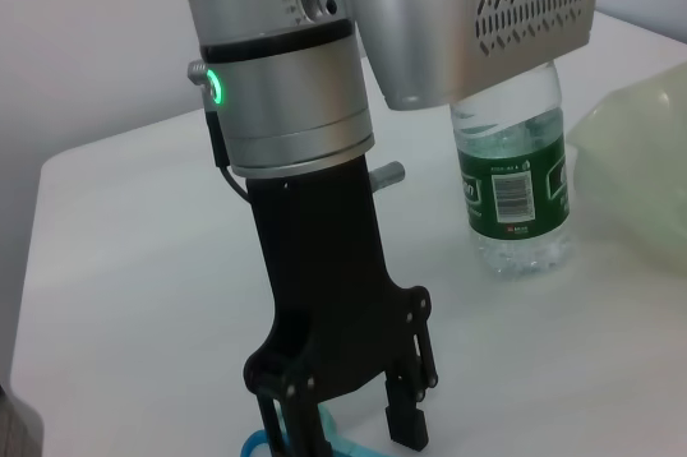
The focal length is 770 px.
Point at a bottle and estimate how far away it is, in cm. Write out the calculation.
Location: (510, 138)
Endpoints: (462, 182), (564, 164)
Span in pixels = √((564 - 462)² + (182 - 164)²) = 104 px
True span ≈ 5.6 cm
Distance from the camera = focal length · true span / span in pixels = 770 · 5.6 / 104 = 41.5 cm
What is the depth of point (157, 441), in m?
0.412
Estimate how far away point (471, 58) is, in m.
0.272
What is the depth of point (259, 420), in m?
0.408
